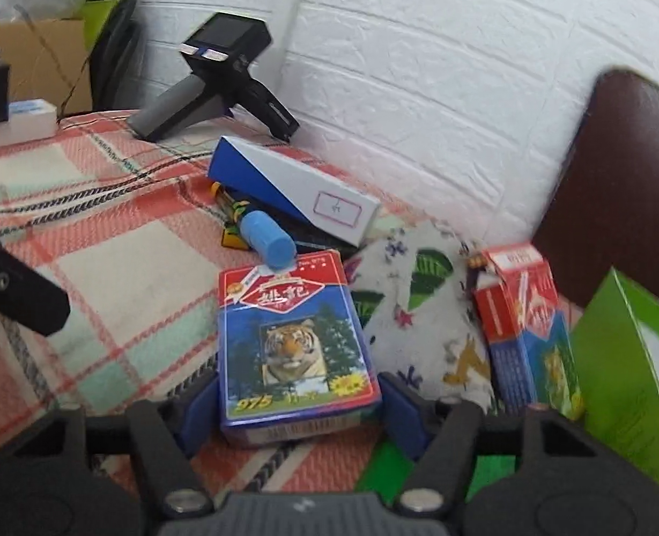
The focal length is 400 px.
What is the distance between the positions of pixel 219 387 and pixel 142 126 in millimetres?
331

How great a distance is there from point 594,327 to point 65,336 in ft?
1.024

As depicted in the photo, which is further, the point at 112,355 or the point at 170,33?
the point at 170,33

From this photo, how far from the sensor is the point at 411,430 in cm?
10.3

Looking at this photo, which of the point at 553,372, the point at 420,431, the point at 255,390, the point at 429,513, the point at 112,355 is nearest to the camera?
the point at 429,513

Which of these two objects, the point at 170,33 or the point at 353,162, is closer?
the point at 353,162

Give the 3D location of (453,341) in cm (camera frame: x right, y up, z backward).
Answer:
(5.4, -3.1, -16.6)

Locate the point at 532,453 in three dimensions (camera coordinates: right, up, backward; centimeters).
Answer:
(4.1, -3.6, -6.5)

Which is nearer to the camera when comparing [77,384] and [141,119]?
[77,384]

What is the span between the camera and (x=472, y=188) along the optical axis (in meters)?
0.413

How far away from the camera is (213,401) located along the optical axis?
0.395ft

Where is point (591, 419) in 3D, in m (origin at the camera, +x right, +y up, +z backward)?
(0.147, -0.080, -0.174)

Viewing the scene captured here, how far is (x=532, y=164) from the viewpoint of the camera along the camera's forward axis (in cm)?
37.0

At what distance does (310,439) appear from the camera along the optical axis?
148 millimetres

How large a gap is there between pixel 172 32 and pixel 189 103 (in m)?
0.296

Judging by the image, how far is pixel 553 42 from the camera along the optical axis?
12.39 inches

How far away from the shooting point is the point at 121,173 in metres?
0.292

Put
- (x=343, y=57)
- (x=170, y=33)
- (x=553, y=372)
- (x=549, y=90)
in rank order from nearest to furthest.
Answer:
(x=553, y=372) → (x=549, y=90) → (x=343, y=57) → (x=170, y=33)

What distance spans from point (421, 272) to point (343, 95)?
336 millimetres

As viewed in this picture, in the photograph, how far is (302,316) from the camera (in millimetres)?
150

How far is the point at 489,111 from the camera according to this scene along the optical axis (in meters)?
0.377

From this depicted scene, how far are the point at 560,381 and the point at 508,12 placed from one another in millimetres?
366

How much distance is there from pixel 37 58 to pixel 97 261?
44.4 cm
